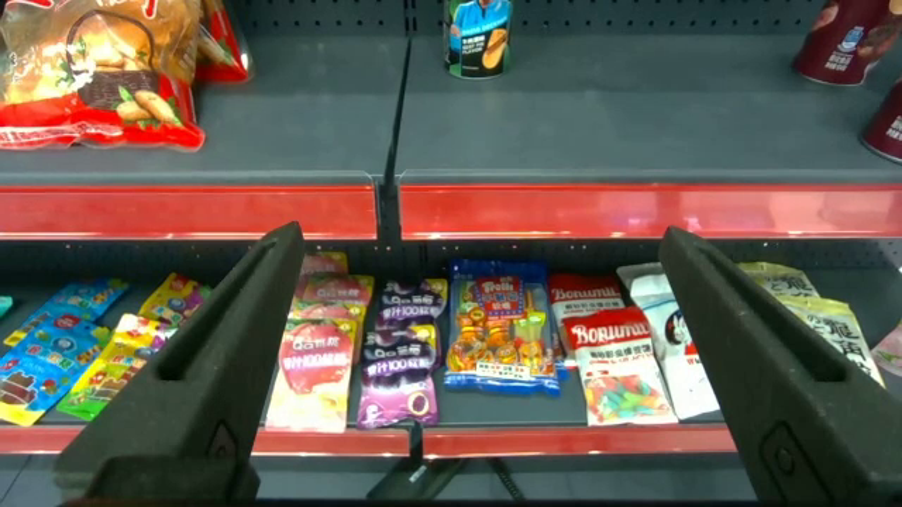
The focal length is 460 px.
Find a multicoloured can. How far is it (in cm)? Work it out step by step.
Position in the image: (471, 54)
Edge pixels: (444, 39), (509, 39)
Size in the image = 509 - 444 = 65 px
True size ≈ 6.1 cm
Depth = focal length × true size / size in the image = 460 × 6.1 / 65 = 43.2 cm
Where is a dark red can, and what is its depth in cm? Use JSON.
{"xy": [853, 34], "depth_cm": 40.0}
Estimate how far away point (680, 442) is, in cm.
62.3
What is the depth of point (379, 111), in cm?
39.8
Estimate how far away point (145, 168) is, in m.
0.34
